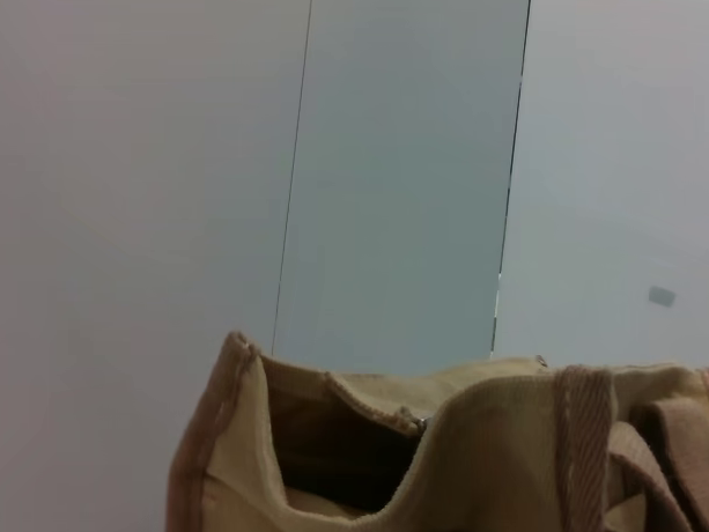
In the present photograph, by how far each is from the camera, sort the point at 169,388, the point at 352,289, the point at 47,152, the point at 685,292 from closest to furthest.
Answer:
the point at 47,152 < the point at 169,388 < the point at 352,289 < the point at 685,292

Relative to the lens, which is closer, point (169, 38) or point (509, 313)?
point (169, 38)

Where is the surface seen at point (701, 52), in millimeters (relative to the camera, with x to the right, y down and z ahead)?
(433, -267, 895)

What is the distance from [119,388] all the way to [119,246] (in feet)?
0.328

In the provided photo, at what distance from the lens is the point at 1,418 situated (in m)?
0.433

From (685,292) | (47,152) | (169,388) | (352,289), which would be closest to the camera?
(47,152)

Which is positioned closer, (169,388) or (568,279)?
(169,388)

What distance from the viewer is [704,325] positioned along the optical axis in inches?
35.79

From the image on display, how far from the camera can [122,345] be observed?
0.493m

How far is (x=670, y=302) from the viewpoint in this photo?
915 millimetres

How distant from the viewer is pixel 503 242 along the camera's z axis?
0.942m

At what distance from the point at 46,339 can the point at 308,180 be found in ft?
0.877

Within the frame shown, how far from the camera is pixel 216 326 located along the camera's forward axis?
0.561 m

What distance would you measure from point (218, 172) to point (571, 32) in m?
0.579

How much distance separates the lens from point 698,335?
911 millimetres

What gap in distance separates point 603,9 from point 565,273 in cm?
33.9

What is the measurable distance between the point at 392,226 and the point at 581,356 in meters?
0.363

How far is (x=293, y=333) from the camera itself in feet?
2.088

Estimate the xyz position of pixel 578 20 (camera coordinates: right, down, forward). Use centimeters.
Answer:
(28.6, -31.4, 91.2)

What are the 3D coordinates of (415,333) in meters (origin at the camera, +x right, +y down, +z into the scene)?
(0.069, 0.077, 0.797)

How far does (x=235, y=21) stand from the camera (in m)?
0.544

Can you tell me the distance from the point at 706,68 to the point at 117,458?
0.819 m

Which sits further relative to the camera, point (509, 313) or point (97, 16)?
point (509, 313)
